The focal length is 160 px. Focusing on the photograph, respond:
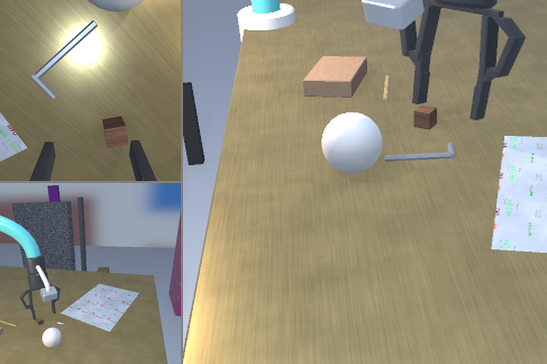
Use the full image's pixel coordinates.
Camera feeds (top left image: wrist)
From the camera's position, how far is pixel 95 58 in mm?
132

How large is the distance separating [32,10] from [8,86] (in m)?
0.07

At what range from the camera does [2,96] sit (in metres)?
0.14

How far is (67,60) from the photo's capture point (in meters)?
0.13

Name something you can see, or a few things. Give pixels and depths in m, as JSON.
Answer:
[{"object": "cube", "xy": [115, 132], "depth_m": 0.131}, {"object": "hex key", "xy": [60, 56], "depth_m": 0.126}]

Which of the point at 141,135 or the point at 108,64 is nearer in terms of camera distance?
the point at 108,64

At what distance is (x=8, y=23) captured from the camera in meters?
0.12

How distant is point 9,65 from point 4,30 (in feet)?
0.09

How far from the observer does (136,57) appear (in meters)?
0.13

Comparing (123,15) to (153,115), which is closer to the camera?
(123,15)

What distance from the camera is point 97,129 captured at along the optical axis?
150 millimetres

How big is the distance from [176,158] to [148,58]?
108 millimetres

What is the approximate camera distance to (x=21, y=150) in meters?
0.15

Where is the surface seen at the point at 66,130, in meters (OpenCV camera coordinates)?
(-0.022, 0.038, 0.149)

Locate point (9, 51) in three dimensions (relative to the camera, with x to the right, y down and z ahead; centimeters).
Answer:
(-6.5, -3.2, 12.8)

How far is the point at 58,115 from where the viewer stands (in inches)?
5.70

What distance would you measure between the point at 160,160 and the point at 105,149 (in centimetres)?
5.8
